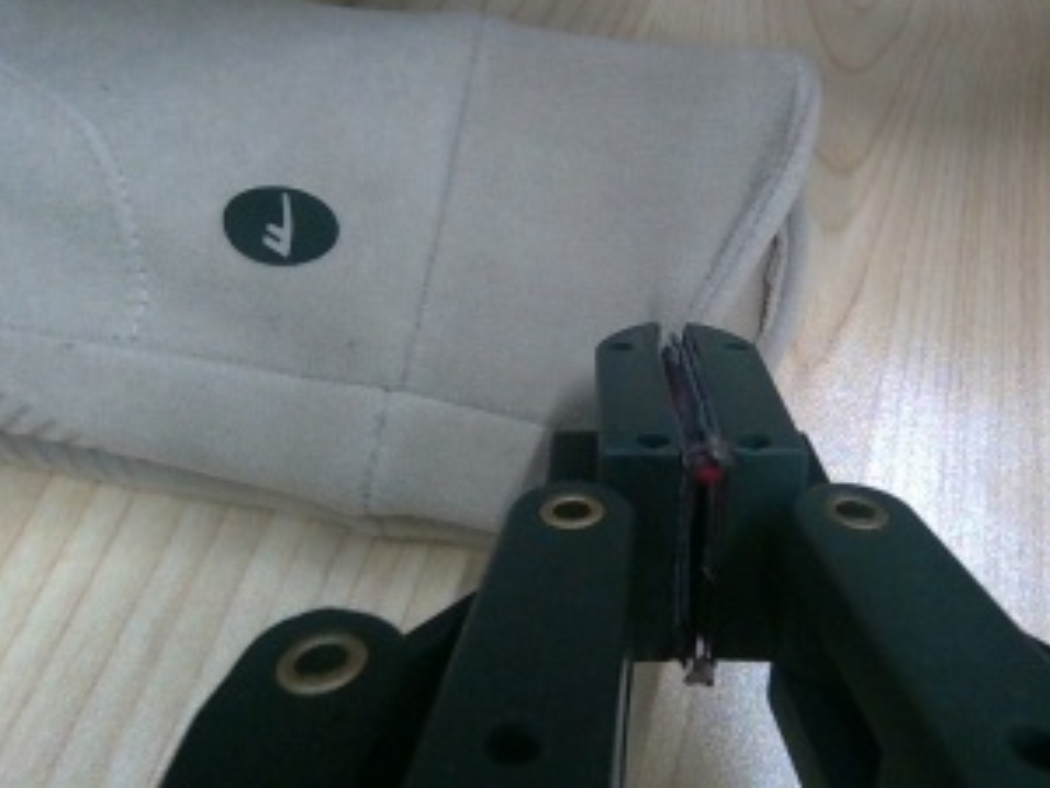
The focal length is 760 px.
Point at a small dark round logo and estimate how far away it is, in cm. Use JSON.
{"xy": [281, 225], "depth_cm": 11.6}
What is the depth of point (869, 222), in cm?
14.6
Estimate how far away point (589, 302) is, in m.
0.11
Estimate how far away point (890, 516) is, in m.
0.07
